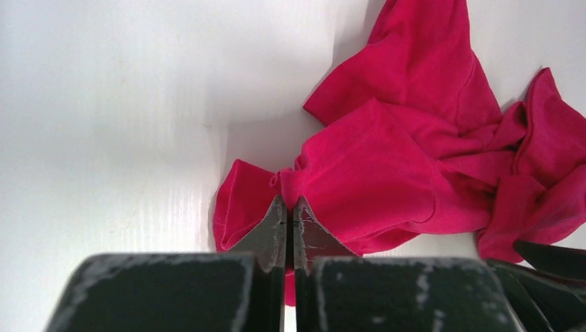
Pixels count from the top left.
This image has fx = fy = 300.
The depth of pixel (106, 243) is 177 mm.
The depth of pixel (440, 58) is 247 mm.
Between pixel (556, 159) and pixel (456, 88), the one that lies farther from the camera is pixel (556, 159).
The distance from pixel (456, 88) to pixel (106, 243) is 291 mm.
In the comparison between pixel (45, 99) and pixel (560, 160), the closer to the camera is pixel (45, 99).
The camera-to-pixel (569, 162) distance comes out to 309 mm.
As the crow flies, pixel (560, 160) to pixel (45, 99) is 437 mm.
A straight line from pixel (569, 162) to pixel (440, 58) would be 198 mm long.
